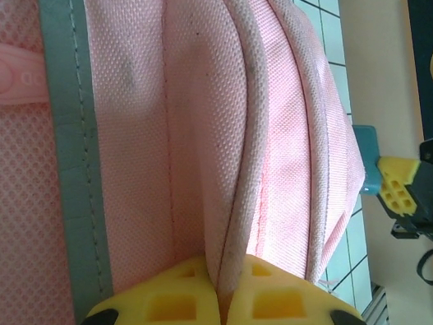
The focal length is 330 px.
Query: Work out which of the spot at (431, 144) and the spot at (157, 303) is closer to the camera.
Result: The spot at (157, 303)
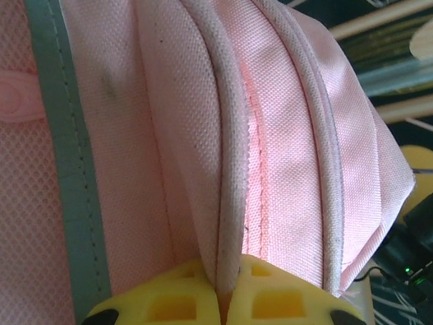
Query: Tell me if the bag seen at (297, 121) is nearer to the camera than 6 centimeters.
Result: Nope
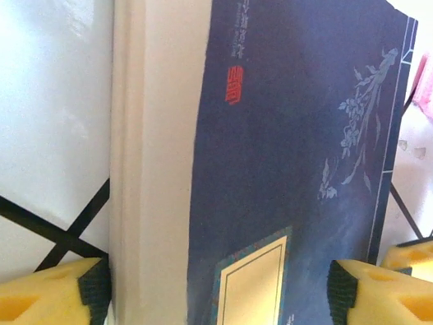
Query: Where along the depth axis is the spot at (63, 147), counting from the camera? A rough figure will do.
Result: 8 centimeters
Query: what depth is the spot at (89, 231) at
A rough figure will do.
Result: 9 centimeters
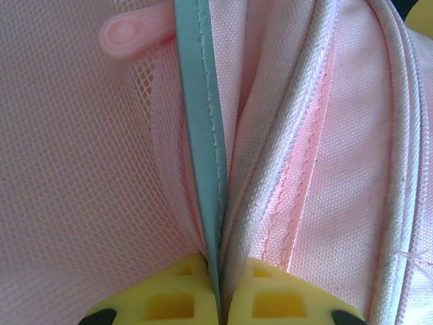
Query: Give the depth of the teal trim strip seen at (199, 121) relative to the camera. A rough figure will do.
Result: 8 centimeters
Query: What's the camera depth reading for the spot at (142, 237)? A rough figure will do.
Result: 11 centimeters
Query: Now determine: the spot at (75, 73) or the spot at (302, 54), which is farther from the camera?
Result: The spot at (75, 73)
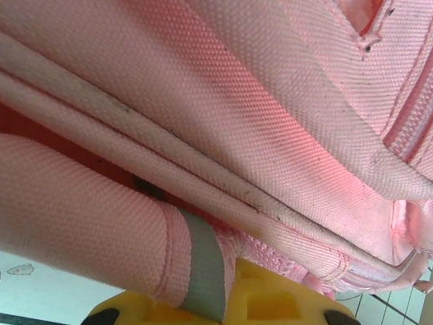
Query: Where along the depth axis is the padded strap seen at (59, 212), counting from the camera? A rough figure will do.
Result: 5 centimeters
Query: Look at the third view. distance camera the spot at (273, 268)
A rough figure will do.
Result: 12 centimeters
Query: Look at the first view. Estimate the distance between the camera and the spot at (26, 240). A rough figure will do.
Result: 8 centimeters
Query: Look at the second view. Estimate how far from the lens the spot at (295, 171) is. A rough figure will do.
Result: 11 centimeters
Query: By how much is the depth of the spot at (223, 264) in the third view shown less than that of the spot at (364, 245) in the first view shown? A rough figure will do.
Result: 59 centimeters
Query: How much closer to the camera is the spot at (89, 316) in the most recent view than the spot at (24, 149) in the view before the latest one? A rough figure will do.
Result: 5 centimeters
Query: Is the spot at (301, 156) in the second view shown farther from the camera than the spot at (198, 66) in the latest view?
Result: Yep
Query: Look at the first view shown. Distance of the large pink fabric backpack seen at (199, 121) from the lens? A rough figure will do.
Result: 8 centimeters
